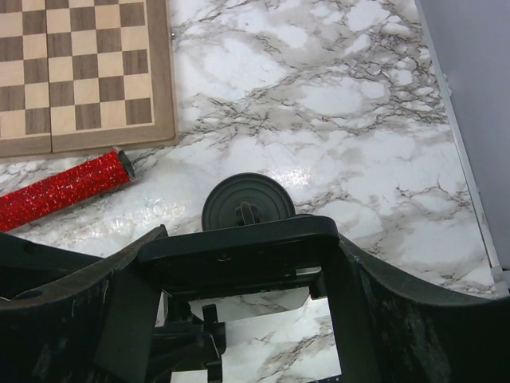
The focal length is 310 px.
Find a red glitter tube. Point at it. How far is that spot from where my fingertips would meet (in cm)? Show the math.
Where the fingertips would meet: pixel (244, 234), depth ≈ 14.9 cm
Red glitter tube: pixel (64, 192), depth ≈ 34.8 cm
Forward = object depth - fingertip depth = 34.8 - 14.9 = 19.9 cm
Right of the fingertips ≈ -21.0 cm
Down from the fingertips ≈ -2.0 cm
Distance = √(forward² + right² + down²) = √(19.9² + (-21.0)² + (-2.0)²) = 29.0 cm
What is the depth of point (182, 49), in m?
0.402
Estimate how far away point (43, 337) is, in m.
0.061
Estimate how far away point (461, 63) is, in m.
0.407
